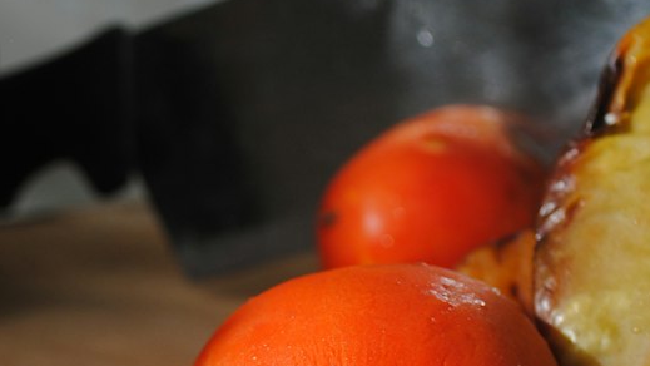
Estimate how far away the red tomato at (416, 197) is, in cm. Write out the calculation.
Endpoints: (321, 266), (530, 154)
Actual size ≈ 8.4 cm
Size in pixels = √((530 - 321)² + (266 - 154)²) = 237 px
Focal length ≈ 1780 px
Distance from the camera = focal length · actual size / size in pixels = 1780 · 8.4 / 237 = 63.1 cm
